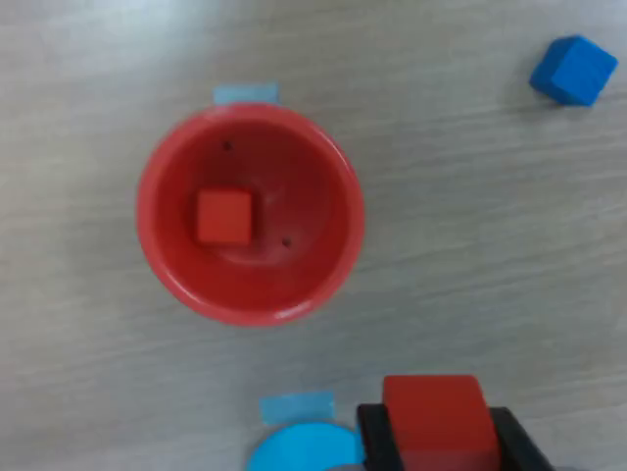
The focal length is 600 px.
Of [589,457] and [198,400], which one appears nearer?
[198,400]

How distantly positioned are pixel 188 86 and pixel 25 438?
0.735ft

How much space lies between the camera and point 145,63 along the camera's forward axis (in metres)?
0.304

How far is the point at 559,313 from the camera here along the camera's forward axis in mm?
351

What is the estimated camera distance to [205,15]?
0.985ft

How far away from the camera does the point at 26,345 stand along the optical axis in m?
0.338

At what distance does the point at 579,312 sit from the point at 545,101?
0.124m

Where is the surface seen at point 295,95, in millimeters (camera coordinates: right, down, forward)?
(-9, -74, 312)

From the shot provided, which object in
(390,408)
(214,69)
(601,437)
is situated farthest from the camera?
(601,437)

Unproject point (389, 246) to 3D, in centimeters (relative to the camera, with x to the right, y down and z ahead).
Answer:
(4.3, 0.5, 33.5)

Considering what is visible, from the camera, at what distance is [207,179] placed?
31.3 cm

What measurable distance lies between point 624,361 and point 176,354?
0.867ft

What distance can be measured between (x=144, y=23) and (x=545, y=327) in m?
0.276

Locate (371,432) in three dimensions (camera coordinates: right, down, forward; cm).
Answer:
(1.3, 4.4, 13.6)

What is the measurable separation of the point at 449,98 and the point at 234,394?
206mm

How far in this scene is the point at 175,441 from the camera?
1.173ft

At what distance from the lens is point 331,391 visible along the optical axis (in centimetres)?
35.5

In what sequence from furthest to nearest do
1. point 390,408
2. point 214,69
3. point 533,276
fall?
point 533,276 > point 214,69 > point 390,408

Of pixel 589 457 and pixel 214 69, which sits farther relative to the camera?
pixel 589 457

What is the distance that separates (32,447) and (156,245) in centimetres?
18.4

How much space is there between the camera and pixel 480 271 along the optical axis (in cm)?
34.2

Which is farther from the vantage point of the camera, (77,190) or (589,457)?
(589,457)

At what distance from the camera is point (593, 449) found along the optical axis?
37.5 centimetres
